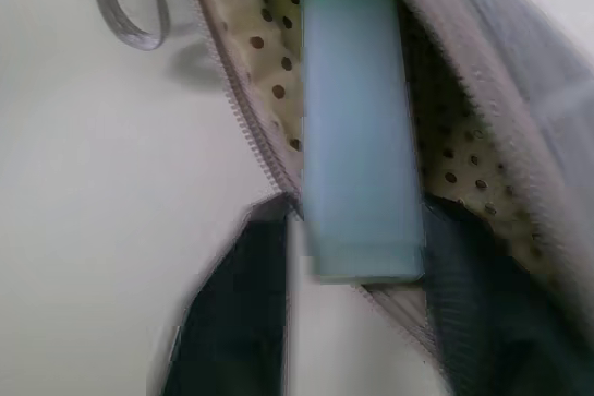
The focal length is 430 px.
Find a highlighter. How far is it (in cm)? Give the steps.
Pixel: (358, 127)
Opposite edges: (303, 107), (407, 98)
Apparent span = sqrt((407 - 303)**2 + (107 - 98)**2) = 104 px
Actual span ~ 2.3 cm
Distance from the camera = focal length * actual span / apparent span = 430 * 2.3 / 104 = 9.5 cm
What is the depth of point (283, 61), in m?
0.102
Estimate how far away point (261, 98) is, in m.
0.097
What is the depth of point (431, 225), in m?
0.081
